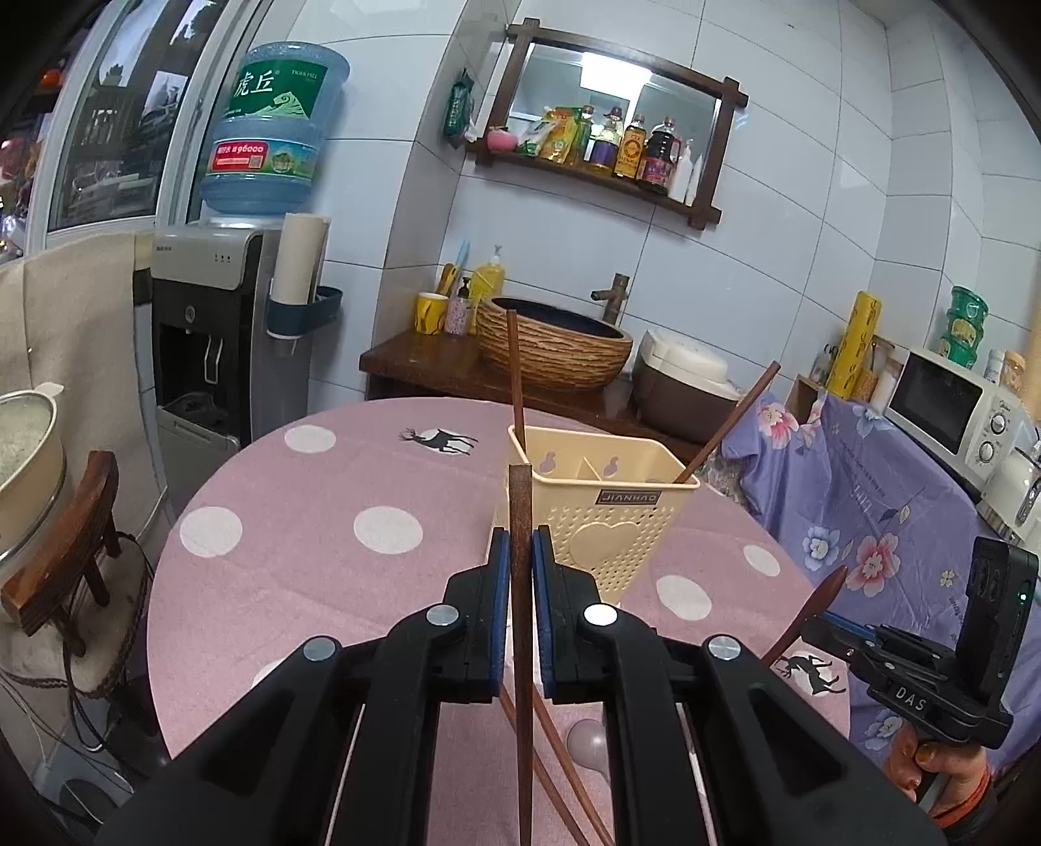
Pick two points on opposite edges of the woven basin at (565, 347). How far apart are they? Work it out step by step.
Actual span ≈ 33.9 cm
Opposite edges: (476, 325), (621, 368)
Span in pixels = √((621 − 476)² + (368 − 325)²) = 151 px
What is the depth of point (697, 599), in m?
0.384
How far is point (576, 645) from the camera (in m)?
0.071
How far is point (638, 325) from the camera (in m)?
1.170
